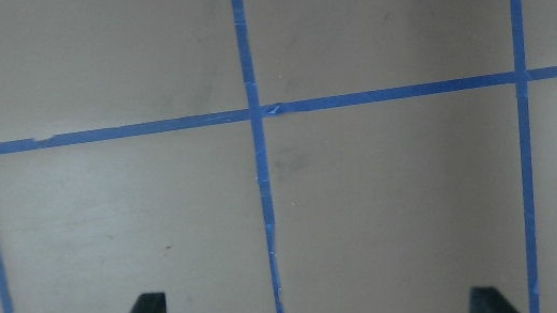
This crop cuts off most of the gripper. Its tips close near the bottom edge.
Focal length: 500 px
- Euclidean distance to the blue tape at column 267, row 202 from fingertips: 28 cm
